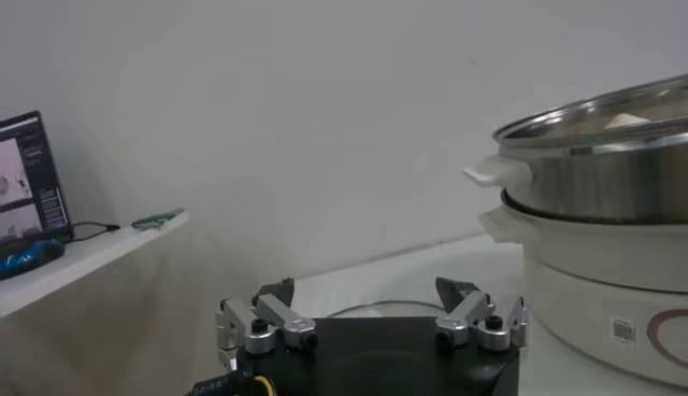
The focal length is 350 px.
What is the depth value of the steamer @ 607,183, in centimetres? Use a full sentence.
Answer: The distance between the lens and the steamer @ 607,183 is 25.8 cm.
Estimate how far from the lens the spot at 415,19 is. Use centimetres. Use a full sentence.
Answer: The depth of the spot at 415,19 is 63.0 cm.
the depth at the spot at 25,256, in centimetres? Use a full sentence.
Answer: The distance between the lens and the spot at 25,256 is 44.8 cm.
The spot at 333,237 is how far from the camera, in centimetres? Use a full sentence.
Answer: In this image, the depth of the spot at 333,237 is roughly 73.1 cm.
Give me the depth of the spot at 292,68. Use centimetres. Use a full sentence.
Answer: The distance between the lens and the spot at 292,68 is 66.7 cm.
